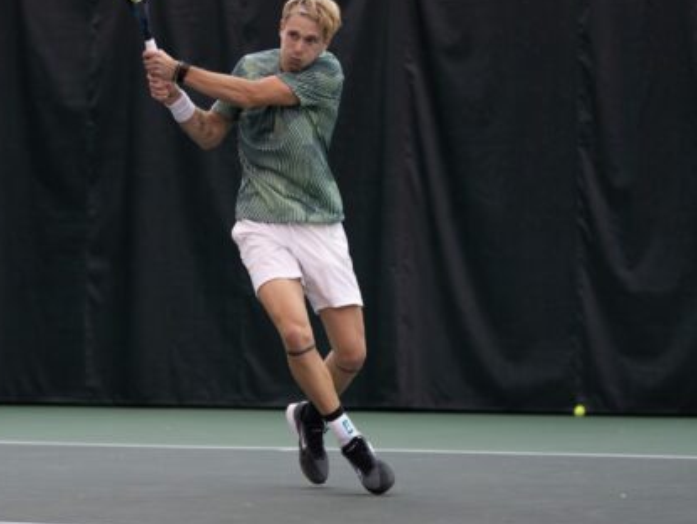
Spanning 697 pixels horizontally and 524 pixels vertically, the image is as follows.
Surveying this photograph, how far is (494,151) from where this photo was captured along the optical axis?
11.2 m

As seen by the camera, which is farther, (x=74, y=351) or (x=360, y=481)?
(x=74, y=351)

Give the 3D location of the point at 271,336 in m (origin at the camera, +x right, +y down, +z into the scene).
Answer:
(-0.46, 0.45, 11.70)

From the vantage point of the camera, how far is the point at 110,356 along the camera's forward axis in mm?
12110

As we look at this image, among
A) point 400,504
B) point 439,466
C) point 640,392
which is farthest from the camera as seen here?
point 640,392

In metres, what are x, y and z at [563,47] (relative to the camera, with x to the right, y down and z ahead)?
(1.21, -1.21, 11.10)

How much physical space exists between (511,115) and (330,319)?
4.86 metres

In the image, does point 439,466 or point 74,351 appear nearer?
point 439,466

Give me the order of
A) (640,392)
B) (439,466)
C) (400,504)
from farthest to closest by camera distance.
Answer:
(640,392), (439,466), (400,504)

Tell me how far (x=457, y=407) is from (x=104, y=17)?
3330mm

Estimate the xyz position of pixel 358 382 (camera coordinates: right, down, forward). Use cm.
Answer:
(6, 71, 1151)

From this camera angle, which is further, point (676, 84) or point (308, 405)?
point (676, 84)

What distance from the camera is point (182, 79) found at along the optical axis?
244 inches

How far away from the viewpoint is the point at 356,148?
11486mm

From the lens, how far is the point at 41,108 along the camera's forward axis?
12.3m

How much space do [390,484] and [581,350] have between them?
195 inches

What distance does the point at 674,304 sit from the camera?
10850 millimetres

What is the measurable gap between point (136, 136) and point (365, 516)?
6.81 meters

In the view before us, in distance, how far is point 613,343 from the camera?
1096 centimetres

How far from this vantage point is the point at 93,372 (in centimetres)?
1214

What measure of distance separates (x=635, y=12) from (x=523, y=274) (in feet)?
5.23

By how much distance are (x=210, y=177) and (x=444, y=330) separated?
5.65ft

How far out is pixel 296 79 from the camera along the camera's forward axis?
6435mm
